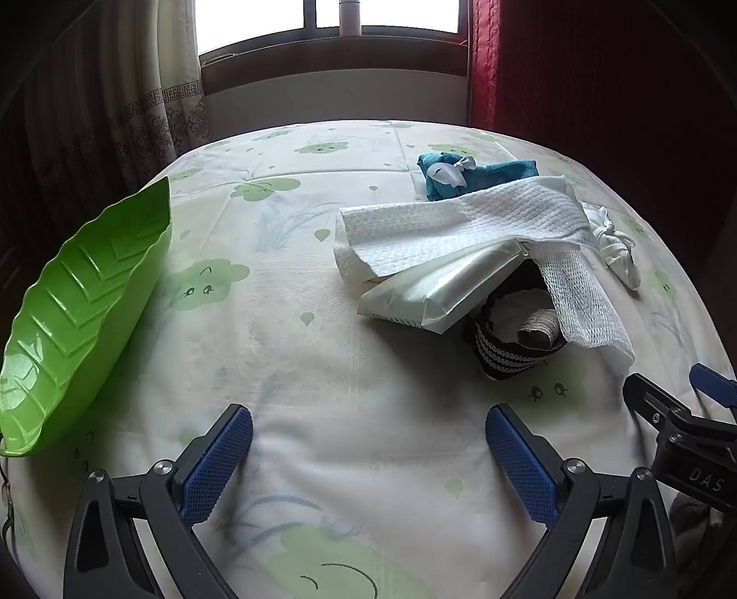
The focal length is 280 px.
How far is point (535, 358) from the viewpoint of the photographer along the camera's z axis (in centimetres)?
10.8

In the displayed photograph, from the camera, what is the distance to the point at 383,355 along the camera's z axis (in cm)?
12.8

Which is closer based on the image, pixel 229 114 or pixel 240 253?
pixel 240 253

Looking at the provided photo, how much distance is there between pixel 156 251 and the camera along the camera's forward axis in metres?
0.124

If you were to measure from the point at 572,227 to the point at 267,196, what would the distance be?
236 mm

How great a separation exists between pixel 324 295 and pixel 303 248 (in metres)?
0.046

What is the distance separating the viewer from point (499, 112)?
45.7 cm

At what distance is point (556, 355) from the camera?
12.7 centimetres

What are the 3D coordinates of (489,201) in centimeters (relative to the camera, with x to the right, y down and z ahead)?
(7.4, -7.7, 15.4)

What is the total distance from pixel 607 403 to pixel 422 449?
108 millimetres

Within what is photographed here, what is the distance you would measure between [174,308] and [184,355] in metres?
0.040

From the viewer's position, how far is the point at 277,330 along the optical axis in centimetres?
13.6

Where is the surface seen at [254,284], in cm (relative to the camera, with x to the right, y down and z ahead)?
(-6.7, -2.4, 15.5)

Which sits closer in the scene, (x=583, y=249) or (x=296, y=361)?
(x=296, y=361)

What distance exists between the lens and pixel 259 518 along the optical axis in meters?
0.083

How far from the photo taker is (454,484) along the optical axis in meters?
0.094

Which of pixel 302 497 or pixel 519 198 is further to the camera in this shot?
pixel 519 198
